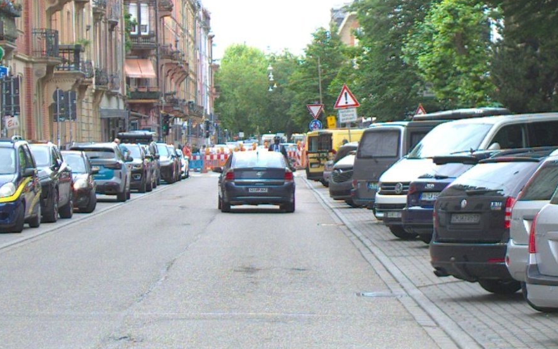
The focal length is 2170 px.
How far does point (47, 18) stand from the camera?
73195mm

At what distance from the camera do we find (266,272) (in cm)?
2703

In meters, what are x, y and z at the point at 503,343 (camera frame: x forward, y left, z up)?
(16.91, -1.74, -1.30)

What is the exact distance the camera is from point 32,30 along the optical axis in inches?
2513

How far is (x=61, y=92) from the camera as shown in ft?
251

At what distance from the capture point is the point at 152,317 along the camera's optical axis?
19.5 meters

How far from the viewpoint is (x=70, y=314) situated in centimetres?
1973

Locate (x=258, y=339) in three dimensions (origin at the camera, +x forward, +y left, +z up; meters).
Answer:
(17.36, 0.16, -1.31)

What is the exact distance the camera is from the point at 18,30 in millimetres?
62124

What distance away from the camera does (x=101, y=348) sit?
16405 millimetres

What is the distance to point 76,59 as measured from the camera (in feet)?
246
